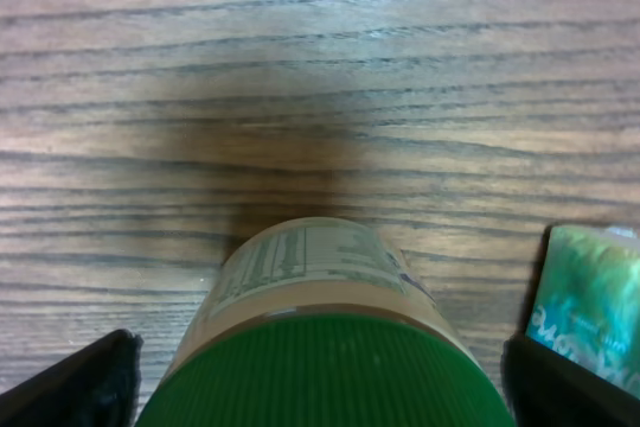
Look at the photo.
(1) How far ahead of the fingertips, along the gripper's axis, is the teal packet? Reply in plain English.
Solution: Looks like 0.5 cm.
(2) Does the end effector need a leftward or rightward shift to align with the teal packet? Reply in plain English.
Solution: Right, as far as I can tell.
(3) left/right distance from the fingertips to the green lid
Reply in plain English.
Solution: Roughly 0.1 cm to the left.
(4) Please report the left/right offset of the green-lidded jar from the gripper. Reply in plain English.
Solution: It comes to 0.1 cm to the left.
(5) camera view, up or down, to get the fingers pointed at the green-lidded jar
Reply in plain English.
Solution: That's a move up.
